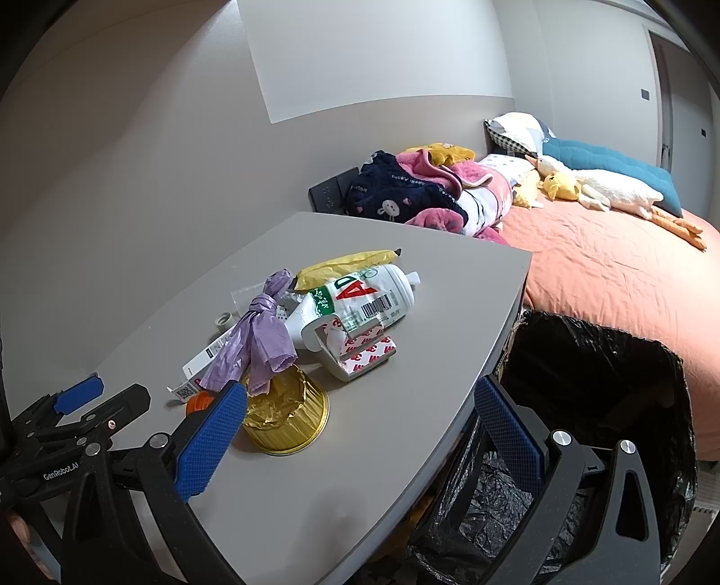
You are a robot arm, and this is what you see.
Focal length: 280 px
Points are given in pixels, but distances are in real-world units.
(1) Say how far the point at [199, 402] is from the point at [321, 531].
Solution: Around 144 mm, point to point.
(2) Let me check the distance from the point at [375, 104] to the point at [260, 196].
Solution: Roughly 468 mm.
(3) Which one is more in the foreground, the point at [321, 531] or the point at [375, 104]?
Solution: The point at [321, 531] is closest.
(4) What distance is the point at [199, 402] from the camera at?
Solution: Estimated at 198 mm.
